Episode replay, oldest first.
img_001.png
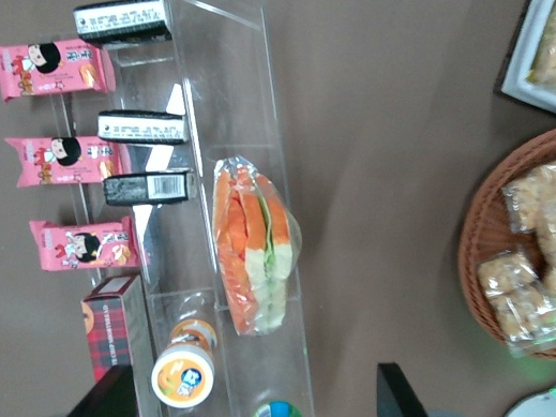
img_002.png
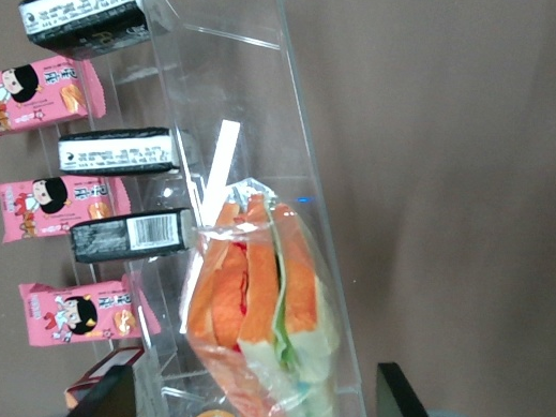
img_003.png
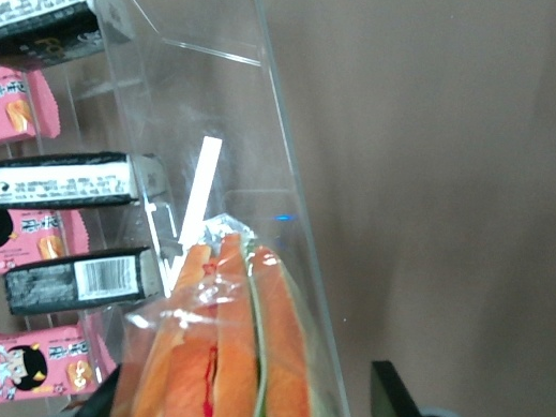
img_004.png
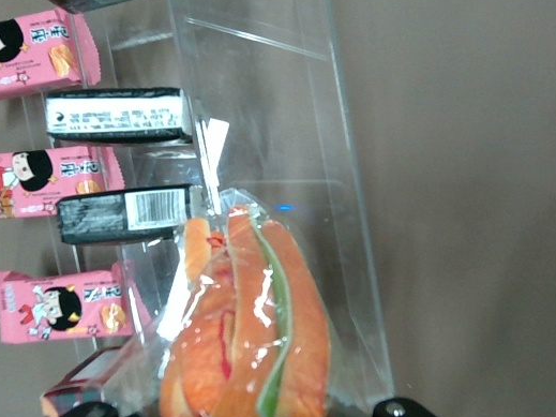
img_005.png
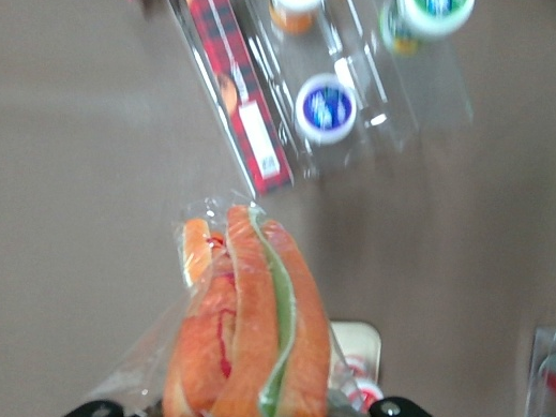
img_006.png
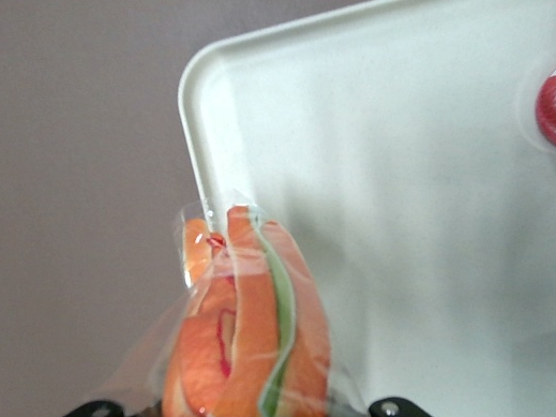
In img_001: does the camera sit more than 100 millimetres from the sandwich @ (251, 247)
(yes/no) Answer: Yes.
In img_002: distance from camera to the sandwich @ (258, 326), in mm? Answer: 141
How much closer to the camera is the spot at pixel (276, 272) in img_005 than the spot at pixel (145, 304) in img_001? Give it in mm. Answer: 351
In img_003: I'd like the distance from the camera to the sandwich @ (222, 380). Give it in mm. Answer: 113
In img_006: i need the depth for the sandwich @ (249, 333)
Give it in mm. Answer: 109
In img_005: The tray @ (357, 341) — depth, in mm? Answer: 579
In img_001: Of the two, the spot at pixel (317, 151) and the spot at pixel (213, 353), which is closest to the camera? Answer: spot at pixel (213, 353)
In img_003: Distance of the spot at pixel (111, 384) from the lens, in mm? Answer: 124
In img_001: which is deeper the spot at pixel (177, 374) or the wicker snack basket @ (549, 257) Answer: wicker snack basket @ (549, 257)
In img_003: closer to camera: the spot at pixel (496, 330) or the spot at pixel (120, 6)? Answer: spot at pixel (120, 6)
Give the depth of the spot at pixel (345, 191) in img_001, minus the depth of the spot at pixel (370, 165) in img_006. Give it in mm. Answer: 267
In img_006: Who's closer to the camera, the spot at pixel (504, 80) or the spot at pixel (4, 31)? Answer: spot at pixel (504, 80)
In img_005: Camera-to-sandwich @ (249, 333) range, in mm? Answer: 108
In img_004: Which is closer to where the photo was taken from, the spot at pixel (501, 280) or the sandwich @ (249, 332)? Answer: sandwich @ (249, 332)
